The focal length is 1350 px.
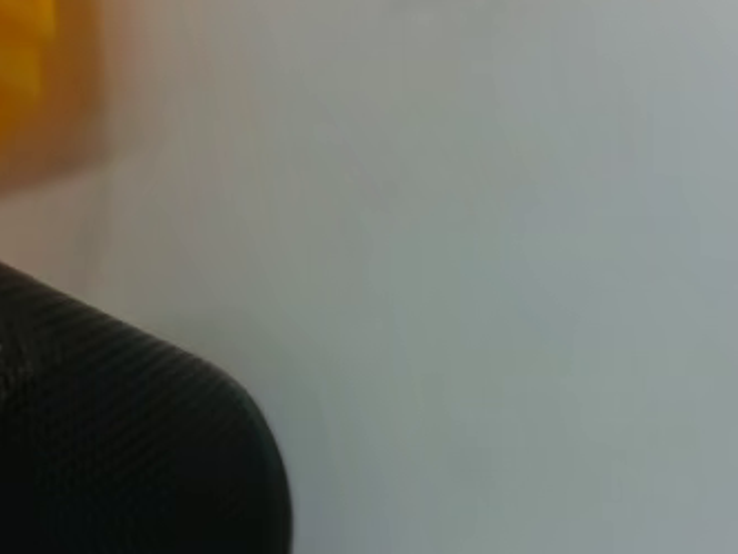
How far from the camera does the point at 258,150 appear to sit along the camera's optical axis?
0.286m

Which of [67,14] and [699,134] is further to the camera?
[67,14]

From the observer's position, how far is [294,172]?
28.0 centimetres

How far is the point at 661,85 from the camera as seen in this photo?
0.254 m

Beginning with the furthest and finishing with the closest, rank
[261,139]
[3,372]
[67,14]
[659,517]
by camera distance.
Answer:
[67,14] > [261,139] > [659,517] > [3,372]

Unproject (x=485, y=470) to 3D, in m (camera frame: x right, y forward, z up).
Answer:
(0.021, 0.244, -0.035)

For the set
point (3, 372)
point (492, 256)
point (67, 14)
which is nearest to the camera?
point (3, 372)

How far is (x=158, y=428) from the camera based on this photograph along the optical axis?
0.222 meters

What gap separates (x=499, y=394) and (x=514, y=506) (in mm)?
21

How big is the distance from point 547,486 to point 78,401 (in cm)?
8.6

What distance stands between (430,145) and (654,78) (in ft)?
0.145

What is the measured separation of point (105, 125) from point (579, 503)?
139 millimetres

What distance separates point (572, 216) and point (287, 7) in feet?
0.273

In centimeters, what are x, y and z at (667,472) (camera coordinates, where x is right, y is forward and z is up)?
(5.0, 23.1, -3.3)

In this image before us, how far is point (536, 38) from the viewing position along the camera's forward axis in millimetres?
267

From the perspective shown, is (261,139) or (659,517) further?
(261,139)

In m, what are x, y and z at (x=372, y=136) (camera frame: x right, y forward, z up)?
(0.001, 0.275, 0.028)

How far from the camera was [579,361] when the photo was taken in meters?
0.243

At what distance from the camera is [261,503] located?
247 millimetres

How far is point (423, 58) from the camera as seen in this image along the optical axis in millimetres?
276

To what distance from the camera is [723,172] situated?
0.799ft

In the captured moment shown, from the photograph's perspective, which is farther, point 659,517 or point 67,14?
point 67,14
